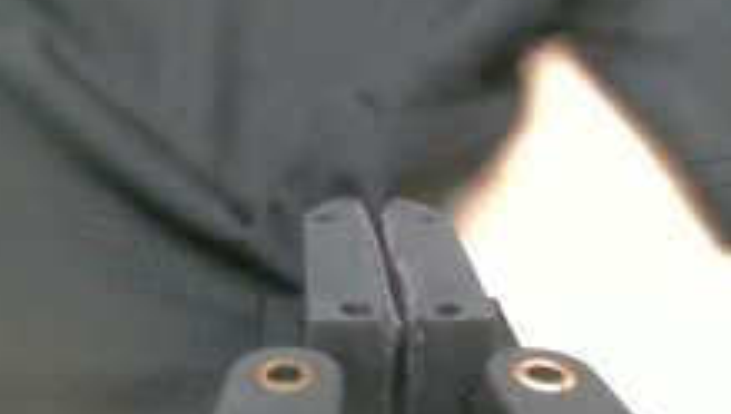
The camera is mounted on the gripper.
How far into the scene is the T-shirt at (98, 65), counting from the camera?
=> 7.0 in.
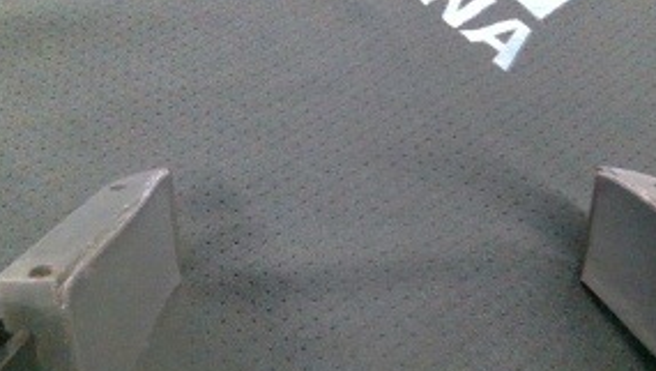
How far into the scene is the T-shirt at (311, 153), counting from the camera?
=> 5.6 in.
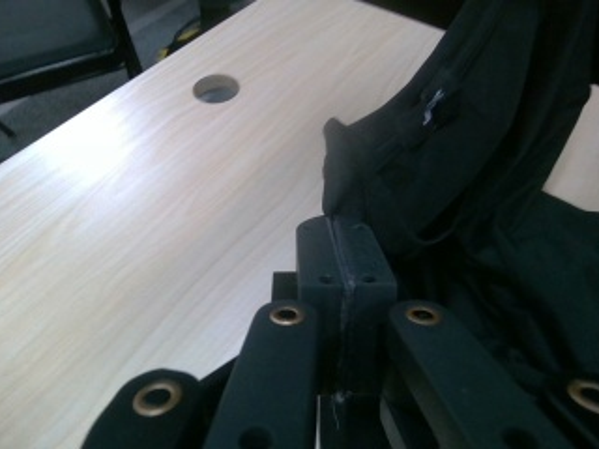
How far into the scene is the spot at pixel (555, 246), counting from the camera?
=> 12.7 in.
